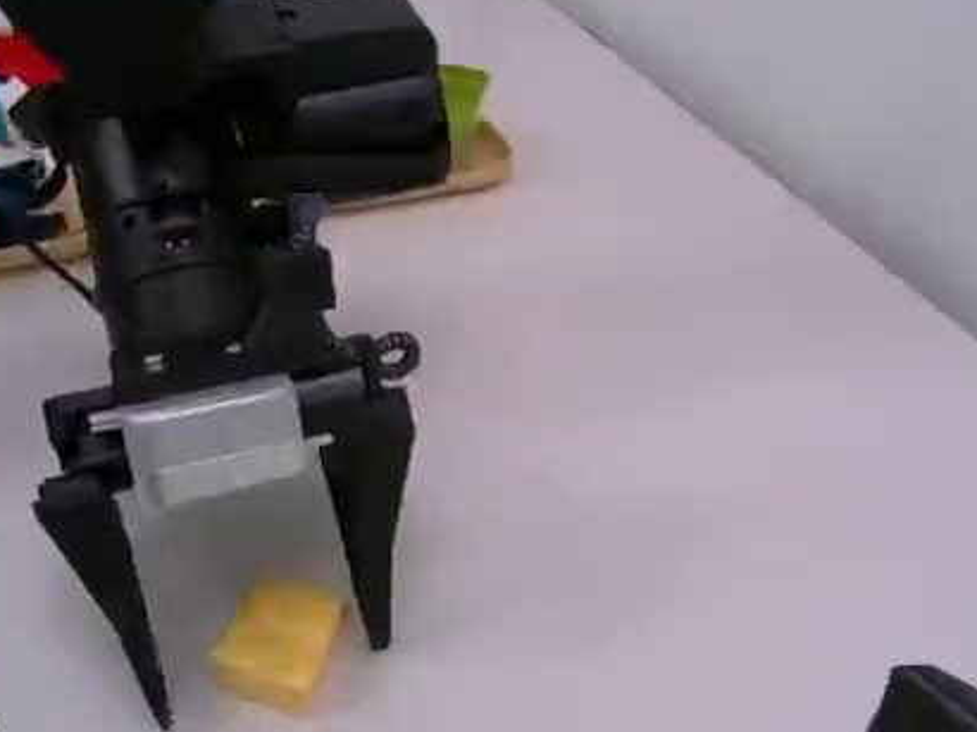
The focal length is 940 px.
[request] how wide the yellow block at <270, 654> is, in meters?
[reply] 0.033 m.
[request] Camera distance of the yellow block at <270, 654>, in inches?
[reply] 11.8 in.
